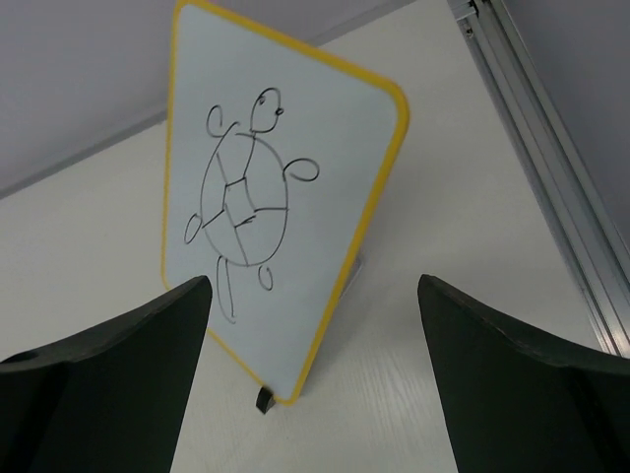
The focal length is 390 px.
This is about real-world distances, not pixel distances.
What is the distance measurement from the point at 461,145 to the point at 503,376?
0.348 m

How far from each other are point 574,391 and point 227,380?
404 millimetres

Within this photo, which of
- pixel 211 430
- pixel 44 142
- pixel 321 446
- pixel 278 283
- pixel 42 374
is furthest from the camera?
pixel 44 142

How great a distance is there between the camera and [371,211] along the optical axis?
235 mm

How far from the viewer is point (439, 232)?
37.7 cm

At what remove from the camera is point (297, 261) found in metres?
0.288

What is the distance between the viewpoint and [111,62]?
46.4cm

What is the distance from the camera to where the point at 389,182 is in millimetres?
407

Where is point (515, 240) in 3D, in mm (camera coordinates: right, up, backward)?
(184, 1, -352)

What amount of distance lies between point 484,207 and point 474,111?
103mm

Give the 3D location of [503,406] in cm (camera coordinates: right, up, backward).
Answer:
(4.1, -3.6, -8.3)

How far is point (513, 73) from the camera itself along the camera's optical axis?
0.399 metres

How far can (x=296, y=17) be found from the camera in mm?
460

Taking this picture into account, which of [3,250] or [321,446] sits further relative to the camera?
[3,250]

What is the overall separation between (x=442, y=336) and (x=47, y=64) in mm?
537

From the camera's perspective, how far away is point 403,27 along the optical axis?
445 millimetres

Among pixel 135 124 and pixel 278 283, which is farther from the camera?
pixel 135 124

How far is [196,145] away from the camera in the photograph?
31.9 centimetres

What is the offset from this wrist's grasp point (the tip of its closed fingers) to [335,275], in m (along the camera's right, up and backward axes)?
(0.015, -0.006, -0.118)

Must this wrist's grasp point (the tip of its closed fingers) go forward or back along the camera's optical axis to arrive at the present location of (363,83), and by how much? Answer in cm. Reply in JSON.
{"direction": "forward", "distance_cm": 6.1}

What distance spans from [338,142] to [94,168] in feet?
1.602

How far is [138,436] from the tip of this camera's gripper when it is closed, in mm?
77

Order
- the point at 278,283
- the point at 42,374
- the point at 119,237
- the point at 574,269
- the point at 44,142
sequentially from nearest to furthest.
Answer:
the point at 42,374, the point at 278,283, the point at 574,269, the point at 119,237, the point at 44,142

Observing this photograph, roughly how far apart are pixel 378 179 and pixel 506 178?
0.207 metres

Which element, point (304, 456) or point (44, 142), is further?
point (44, 142)

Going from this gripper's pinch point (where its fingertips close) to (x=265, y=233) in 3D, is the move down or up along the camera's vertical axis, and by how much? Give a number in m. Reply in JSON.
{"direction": "up", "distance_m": 0.024}

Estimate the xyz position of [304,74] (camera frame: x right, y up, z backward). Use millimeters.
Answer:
(-7, 101, -232)
